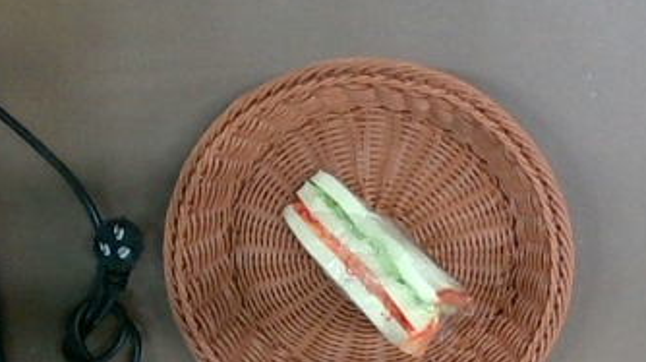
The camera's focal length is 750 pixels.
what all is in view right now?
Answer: A sandwich in a round basket, plus a black cable with a plug on a grey-brown surface.
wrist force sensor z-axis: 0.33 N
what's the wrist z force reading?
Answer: The wrist z-axis force reads 0.33 N.
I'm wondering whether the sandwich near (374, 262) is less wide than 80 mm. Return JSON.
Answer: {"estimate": true}
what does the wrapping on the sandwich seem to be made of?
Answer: It looks like clear plastic film.
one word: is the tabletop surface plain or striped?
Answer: Plain
